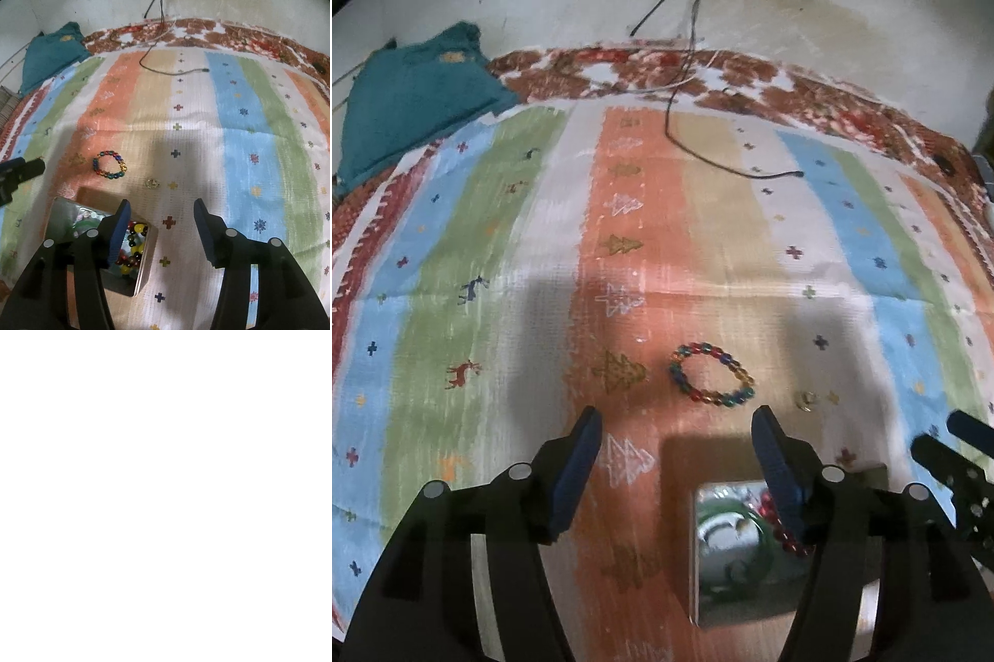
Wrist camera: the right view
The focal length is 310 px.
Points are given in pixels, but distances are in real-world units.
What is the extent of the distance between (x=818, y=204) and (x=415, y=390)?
52.9 cm

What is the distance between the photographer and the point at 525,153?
0.370 m

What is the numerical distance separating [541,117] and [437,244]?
0.999ft

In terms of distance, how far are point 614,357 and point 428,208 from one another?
0.344 meters

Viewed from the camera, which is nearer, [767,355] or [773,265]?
[767,355]

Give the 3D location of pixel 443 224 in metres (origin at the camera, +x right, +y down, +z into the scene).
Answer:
(-0.274, -0.132, 0.301)

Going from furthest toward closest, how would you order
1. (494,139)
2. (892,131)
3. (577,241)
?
(892,131) > (494,139) > (577,241)

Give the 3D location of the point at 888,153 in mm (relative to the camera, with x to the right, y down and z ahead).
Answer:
(589, -477, 569)

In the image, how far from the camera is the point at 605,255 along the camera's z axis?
295 mm

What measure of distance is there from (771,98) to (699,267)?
0.580 meters

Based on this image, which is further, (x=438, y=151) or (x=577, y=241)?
(x=438, y=151)

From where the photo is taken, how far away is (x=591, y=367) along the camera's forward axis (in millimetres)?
242

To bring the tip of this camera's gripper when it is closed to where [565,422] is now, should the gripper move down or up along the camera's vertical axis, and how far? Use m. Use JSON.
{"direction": "down", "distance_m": 0.030}

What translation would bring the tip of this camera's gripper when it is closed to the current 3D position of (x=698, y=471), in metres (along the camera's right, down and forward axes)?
(0.020, 0.068, 0.085)

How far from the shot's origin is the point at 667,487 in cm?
20.5

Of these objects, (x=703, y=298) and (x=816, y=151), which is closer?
(x=703, y=298)

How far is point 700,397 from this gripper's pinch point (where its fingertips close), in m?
0.116

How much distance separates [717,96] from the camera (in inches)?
20.83

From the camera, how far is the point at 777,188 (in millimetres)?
387

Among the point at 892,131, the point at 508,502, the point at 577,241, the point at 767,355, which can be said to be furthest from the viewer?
the point at 892,131

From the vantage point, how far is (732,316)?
282 millimetres

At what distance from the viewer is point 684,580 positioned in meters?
0.172

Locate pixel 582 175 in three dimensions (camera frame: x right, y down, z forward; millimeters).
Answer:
(-103, -195, 351)

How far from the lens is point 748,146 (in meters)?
0.432

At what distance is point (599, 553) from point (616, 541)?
0.016m

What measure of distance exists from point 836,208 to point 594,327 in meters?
0.385

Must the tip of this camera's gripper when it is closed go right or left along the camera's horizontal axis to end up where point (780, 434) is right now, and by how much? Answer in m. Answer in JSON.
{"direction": "right", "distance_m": 0.034}
